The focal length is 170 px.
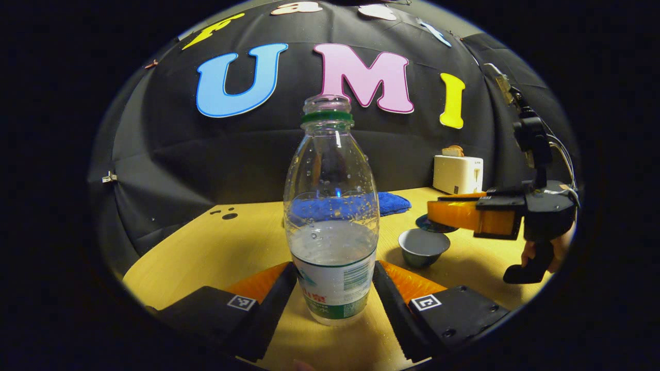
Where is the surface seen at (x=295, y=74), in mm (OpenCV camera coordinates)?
(-102, -376, 366)

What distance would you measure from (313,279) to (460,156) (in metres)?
0.639

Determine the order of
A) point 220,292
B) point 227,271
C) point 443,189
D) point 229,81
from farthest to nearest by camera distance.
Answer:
1. point 443,189
2. point 229,81
3. point 227,271
4. point 220,292

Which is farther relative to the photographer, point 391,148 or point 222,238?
point 391,148

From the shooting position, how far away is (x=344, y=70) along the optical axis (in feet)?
1.256

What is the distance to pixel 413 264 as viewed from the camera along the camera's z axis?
0.658 ft

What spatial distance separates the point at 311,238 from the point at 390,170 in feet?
1.725

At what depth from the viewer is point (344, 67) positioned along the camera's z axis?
37.8 centimetres

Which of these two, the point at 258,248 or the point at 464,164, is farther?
the point at 464,164

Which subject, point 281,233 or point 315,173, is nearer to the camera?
point 315,173

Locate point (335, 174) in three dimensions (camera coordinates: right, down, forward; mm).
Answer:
(3, -8, 89)

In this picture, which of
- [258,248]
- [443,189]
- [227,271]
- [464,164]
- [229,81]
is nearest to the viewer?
[227,271]

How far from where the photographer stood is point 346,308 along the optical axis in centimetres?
9.7

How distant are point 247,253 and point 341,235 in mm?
264

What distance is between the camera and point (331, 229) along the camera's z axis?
90 millimetres

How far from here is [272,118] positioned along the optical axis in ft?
1.354

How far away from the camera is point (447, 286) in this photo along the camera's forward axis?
0.144 meters

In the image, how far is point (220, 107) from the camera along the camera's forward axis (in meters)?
0.356

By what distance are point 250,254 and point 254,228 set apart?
0.111 metres

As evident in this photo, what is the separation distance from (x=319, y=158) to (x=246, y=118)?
44.2cm

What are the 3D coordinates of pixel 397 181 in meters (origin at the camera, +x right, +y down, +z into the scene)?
(0.252, -0.027, 0.583)

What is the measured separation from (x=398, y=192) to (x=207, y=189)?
2.326ft

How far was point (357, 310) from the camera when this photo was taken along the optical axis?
10.5 cm
